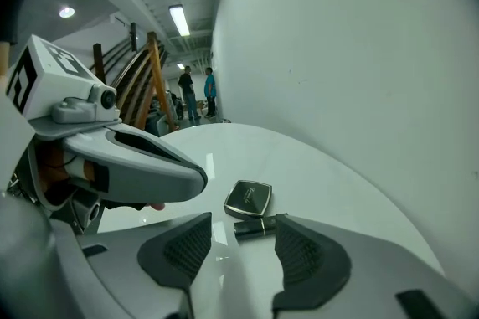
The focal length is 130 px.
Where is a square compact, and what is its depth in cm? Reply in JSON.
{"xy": [248, 198], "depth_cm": 19.2}
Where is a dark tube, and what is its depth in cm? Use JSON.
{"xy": [256, 227], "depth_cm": 14.9}
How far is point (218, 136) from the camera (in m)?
0.49
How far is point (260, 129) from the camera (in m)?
0.51
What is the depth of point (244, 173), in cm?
27.9
